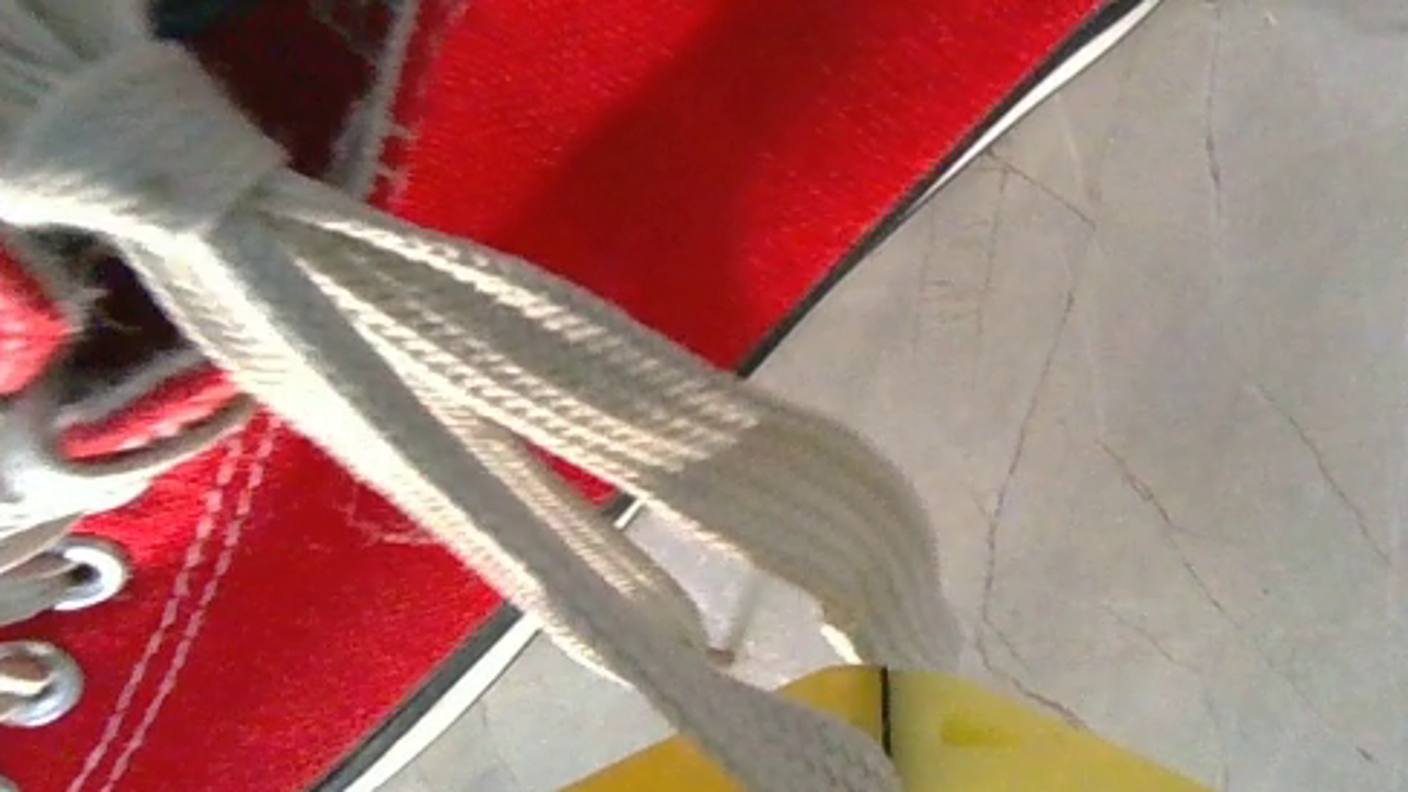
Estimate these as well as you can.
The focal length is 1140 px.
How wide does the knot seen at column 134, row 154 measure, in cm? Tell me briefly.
Approximately 1.1 cm.
